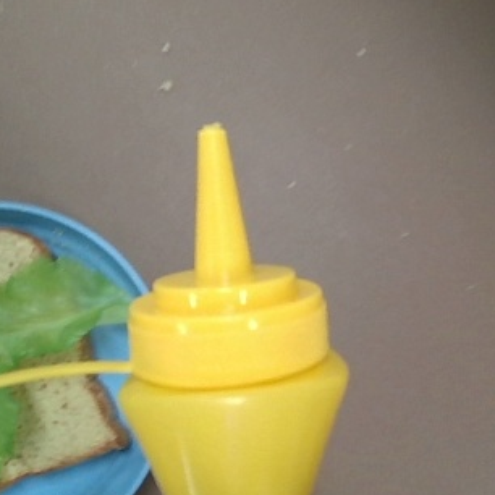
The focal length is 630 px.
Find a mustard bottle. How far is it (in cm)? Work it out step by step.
Pixel: (235, 390)
Endpoints: (133, 376), (330, 427)
Size in the image = √((330 - 133)² + (427 - 376)²) = 203 px
Real size ≈ 3.7 cm
Distance from the camera = focal length · real size / size in the image = 630 · 3.7 / 203 = 11.5 cm
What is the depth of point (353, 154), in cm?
39.7
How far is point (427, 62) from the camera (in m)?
0.407
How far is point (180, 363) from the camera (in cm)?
10.6
